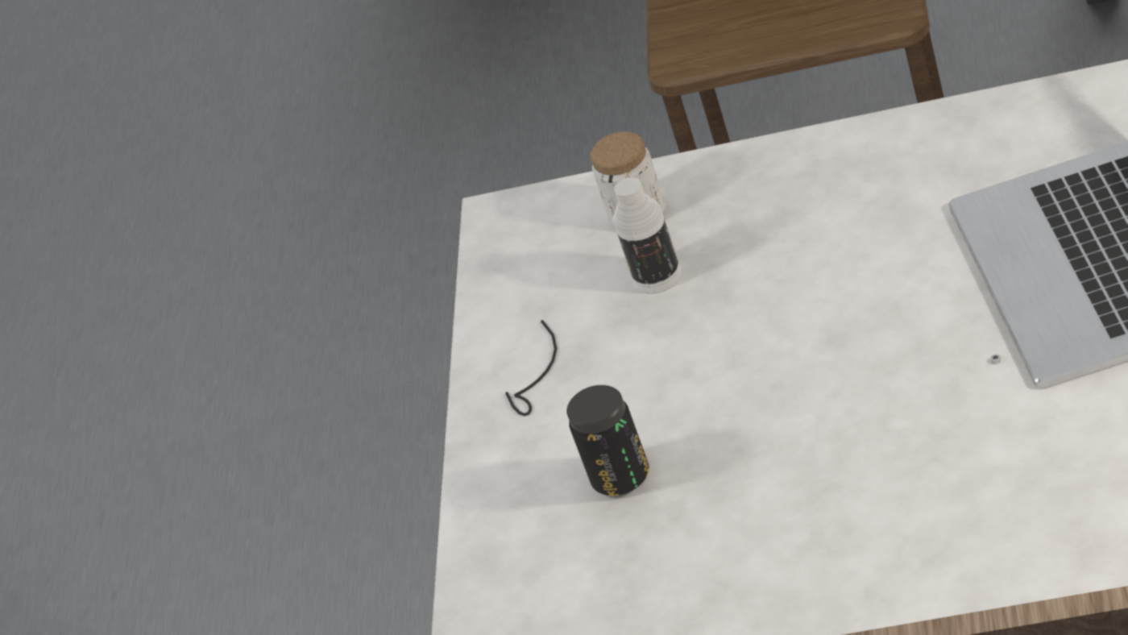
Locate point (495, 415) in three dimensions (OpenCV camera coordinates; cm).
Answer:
(-7.4, 10.6, 277.7)

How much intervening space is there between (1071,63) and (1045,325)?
1.93 meters

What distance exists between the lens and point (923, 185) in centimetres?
286.5

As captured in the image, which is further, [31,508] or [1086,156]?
[31,508]

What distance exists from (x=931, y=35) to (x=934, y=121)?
1.73m

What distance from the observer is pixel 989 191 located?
2.81 meters

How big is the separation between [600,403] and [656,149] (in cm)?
206.8

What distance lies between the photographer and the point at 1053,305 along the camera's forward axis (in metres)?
2.65

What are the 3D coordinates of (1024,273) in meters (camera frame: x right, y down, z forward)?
(0.483, -0.046, 2.697)

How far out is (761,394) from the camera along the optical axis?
268.8cm

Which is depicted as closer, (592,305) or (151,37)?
(592,305)

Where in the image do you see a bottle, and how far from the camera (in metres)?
(644, 238), 2.802 metres

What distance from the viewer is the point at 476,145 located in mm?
4768

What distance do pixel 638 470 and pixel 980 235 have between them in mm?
466

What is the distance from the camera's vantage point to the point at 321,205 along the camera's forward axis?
4761 mm

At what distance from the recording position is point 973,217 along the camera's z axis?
2785 mm

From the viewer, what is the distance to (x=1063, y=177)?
2.79 m

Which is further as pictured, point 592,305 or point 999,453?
point 592,305
